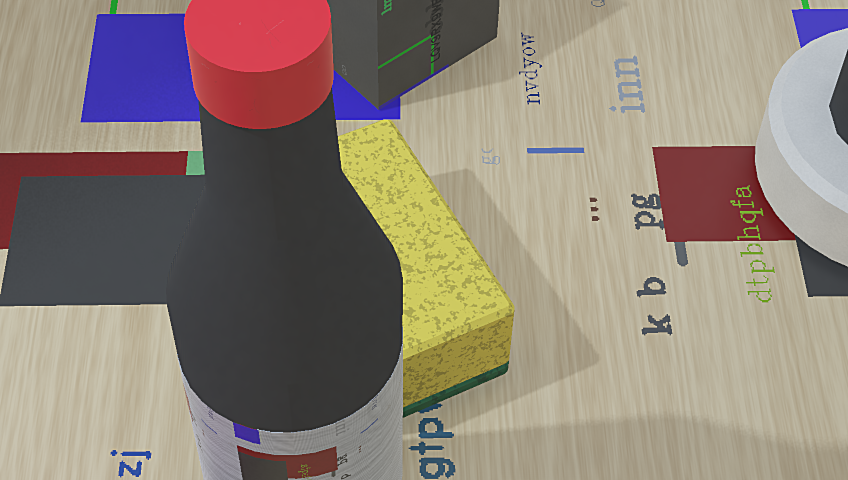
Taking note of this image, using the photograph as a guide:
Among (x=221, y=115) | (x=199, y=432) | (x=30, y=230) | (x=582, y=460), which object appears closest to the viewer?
(x=221, y=115)

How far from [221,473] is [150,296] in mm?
147

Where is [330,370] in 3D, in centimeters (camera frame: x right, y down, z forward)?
(-2.3, 3.2, 36.7)

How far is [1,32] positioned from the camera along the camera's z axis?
0.629m

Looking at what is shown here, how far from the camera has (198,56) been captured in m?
0.305

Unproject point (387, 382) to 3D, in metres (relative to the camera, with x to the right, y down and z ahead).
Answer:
(-0.009, 0.037, 0.393)

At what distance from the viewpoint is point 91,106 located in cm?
60.5

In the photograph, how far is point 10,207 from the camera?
0.573 metres

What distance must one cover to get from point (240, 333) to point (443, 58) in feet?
0.906

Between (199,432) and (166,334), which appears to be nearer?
(199,432)

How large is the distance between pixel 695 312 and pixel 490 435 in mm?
92

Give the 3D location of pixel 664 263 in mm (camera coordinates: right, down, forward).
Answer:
(89, 9, 561)

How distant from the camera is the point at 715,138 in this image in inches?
23.58

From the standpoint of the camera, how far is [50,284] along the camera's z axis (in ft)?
1.810

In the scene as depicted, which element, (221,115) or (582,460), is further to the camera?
(582,460)

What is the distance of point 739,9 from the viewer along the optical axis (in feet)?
2.111

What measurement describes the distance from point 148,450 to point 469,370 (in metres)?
0.112

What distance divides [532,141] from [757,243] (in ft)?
0.316

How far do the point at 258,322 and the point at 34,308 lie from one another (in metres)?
0.215

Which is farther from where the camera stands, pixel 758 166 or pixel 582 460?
pixel 758 166

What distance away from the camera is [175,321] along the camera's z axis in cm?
37.4

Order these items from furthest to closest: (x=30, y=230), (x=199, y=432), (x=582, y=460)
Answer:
(x=30, y=230), (x=582, y=460), (x=199, y=432)

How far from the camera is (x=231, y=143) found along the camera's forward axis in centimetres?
32.1
